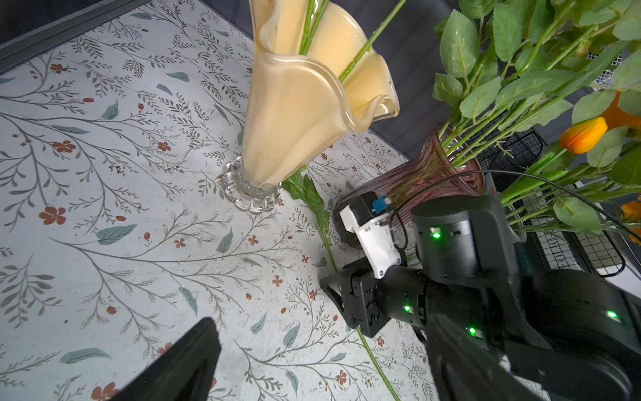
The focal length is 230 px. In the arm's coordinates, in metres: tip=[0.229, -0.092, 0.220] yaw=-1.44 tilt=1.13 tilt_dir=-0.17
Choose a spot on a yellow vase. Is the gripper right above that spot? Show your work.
Yellow vase: at (305, 107)
Where the gripper would land: (219, 346)
Error right in the picture ≈ -0.008 m (measured parallel to the ground, though from here the point appears right of the landing spot)
Error up in the picture ≈ 0.140 m
Picture right, in the arm's axes = (cos(yaw), sin(yaw)) = (cos(-1.44), sin(-1.44)) = (0.130, -0.991)
Picture up, in the arm's axes = (-sin(yaw), cos(yaw)) = (0.991, 0.130)
Move = error right · picture right + error up · picture up = -0.008 · (0.130, -0.991) + 0.140 · (0.991, 0.130) = (0.138, 0.026) m
Goal = tip + move = (0.229, -0.092) + (0.138, 0.026) = (0.367, -0.066) m
Length of the move = √(0.138² + 0.026²) = 0.140 m
Lined up (within 0.02 m)? 0.140 ≥ 0.02, so no
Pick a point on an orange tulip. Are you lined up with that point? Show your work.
Orange tulip: at (582, 137)
Where the gripper would land: (219, 346)
Error right in the picture ≈ 0.344 m
Error up in the picture ≈ 0.213 m
Picture right, in the arm's axes = (cos(yaw), sin(yaw)) = (cos(-1.44), sin(-1.44)) = (0.130, -0.991)
Picture up, in the arm's axes = (-sin(yaw), cos(yaw)) = (0.991, 0.130)
Move = error right · picture right + error up · picture up = 0.344 · (0.130, -0.991) + 0.213 · (0.991, 0.130) = (0.256, -0.313) m
Goal = tip + move = (0.229, -0.092) + (0.256, -0.313) = (0.485, -0.405) m
Length of the move = √(0.256² + (-0.313)²) = 0.404 m
Lined up (within 0.02 m)? 0.404 ≥ 0.02, so no
